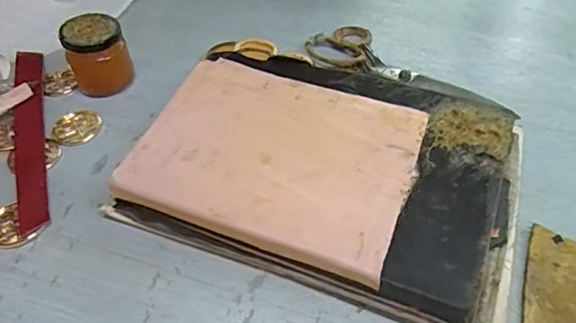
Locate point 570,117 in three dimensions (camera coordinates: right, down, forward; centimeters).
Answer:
(27.4, -4.3, 47.6)

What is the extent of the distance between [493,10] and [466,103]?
9.24 inches

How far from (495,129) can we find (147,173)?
0.28m

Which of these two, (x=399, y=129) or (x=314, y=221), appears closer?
(x=314, y=221)

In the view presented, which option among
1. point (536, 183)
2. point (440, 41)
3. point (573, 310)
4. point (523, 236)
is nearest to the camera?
point (573, 310)

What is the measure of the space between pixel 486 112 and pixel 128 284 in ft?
1.05

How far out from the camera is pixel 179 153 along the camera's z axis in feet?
1.31

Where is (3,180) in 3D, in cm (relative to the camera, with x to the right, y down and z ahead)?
(-25.8, 1.7, 44.5)

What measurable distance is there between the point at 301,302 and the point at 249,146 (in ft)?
0.43

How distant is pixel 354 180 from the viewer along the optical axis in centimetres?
37.3

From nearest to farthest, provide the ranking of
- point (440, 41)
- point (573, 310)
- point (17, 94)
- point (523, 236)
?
point (573, 310)
point (523, 236)
point (17, 94)
point (440, 41)

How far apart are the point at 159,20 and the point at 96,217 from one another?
0.32m

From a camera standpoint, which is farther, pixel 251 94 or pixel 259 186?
pixel 251 94

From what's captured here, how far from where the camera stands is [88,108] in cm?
51.3

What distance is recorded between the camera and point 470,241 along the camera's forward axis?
0.34m

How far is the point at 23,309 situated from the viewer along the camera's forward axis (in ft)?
1.19

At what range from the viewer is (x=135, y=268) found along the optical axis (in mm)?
379

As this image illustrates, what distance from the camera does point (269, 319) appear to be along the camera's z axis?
34.9 centimetres

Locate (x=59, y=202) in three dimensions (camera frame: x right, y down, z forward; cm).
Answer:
(-19.9, 3.5, 42.6)

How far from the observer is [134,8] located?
630mm

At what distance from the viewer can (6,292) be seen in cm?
37.2

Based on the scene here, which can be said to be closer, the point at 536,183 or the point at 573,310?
the point at 573,310
